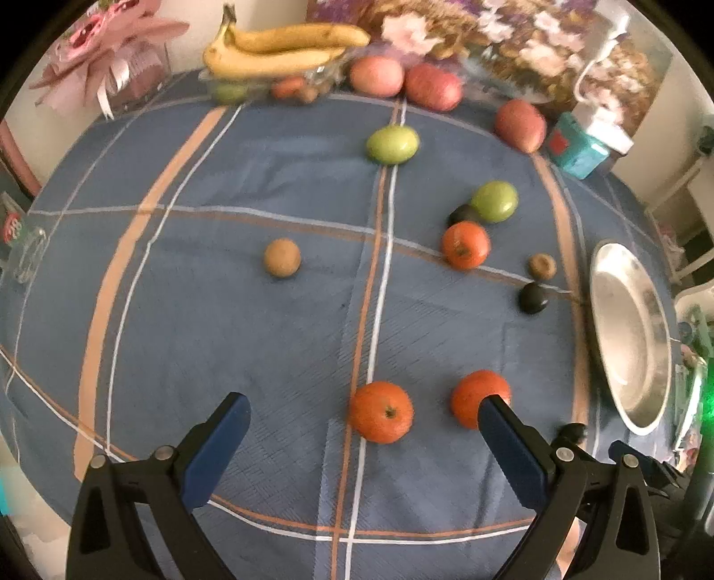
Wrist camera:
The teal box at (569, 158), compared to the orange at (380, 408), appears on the right side in the image.
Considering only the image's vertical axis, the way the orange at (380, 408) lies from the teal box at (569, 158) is down.
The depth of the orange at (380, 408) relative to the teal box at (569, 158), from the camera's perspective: closer.
